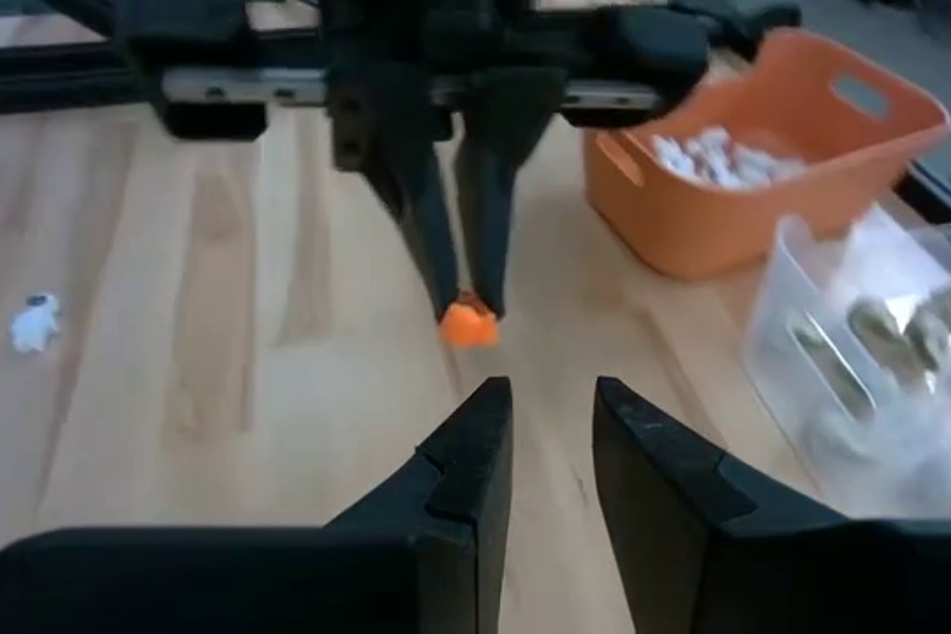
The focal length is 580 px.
If this image were projected onto a see-through screen, is the orange bin at (819,106) on the right or left for viewers behind the screen?
A) right
B) left
=> B)
Suppose the robot wants the orange bin at (819,106) to leave its view as fast as possible. Should it rotate the camera right or left?
A) right
B) left
=> B)
